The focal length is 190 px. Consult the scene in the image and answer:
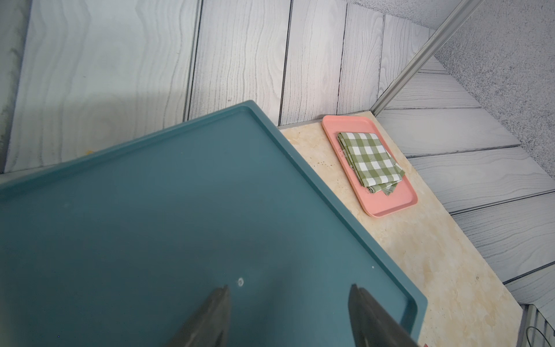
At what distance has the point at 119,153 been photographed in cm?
11.3

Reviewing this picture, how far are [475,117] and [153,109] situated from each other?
79.2 centimetres

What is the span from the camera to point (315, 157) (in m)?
0.495

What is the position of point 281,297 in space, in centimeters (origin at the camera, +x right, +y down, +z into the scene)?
(-0.1, 5.9, 10.7)

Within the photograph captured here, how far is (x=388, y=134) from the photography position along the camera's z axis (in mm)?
740

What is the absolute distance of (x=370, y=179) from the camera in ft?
1.689

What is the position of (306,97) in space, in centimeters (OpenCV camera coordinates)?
(5.6, -20.1, 48.7)

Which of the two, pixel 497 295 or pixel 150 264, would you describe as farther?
pixel 497 295

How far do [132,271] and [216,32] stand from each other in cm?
29.7

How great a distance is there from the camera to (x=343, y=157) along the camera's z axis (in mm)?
526

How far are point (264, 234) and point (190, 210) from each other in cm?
4.6

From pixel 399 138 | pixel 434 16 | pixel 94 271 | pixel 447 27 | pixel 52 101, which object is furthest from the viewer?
pixel 399 138

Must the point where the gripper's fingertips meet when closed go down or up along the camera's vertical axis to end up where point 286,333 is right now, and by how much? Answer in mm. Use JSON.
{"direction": "down", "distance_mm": 22}

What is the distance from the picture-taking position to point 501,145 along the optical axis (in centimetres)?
53.0

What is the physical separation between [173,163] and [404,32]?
62.4cm

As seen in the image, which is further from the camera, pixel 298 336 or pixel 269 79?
pixel 269 79

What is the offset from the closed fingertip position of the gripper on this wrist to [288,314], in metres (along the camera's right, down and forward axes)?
(0.002, 0.015, 0.009)

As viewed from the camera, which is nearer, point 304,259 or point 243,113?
point 304,259

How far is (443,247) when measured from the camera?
524 millimetres

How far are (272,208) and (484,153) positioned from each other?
731 mm

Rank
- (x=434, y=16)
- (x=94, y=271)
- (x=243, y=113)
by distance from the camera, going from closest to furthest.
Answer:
(x=94, y=271) < (x=243, y=113) < (x=434, y=16)

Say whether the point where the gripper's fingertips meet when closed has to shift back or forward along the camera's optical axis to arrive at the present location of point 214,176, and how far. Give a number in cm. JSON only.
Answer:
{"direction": "forward", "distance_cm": 3.2}

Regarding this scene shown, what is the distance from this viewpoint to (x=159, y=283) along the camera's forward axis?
3.51 inches

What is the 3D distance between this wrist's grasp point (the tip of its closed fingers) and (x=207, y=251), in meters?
0.045

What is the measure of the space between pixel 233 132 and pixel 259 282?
105 mm

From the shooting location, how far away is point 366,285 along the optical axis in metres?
0.130

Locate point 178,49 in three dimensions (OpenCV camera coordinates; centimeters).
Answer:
(-14.1, -16.7, 25.8)
